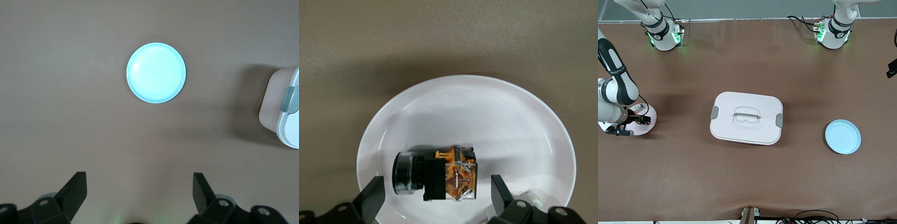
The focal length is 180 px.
Along the camera's viewing axis, the orange switch @ (436, 173) is 0.14 meters out.
Pointing the TCP at the orange switch @ (436, 173) means moving it in the image up.
